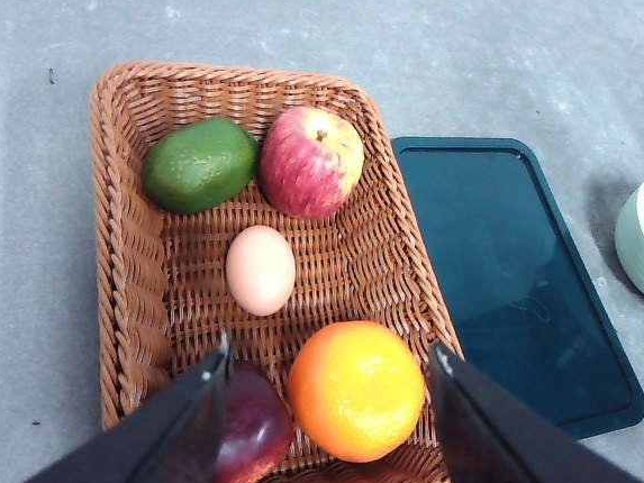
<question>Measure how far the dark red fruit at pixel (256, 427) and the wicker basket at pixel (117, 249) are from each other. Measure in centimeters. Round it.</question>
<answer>roughly 12 cm</answer>
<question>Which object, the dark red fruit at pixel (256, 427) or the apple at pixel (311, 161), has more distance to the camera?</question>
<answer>The apple.</answer>
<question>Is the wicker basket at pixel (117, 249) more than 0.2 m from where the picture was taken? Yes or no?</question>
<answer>Yes</answer>
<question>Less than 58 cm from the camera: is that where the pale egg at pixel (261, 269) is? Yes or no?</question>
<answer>Yes</answer>
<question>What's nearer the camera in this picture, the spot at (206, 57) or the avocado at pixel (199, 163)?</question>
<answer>Closer: the avocado at pixel (199, 163)</answer>
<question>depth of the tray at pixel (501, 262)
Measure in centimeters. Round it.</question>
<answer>Around 43 cm.</answer>
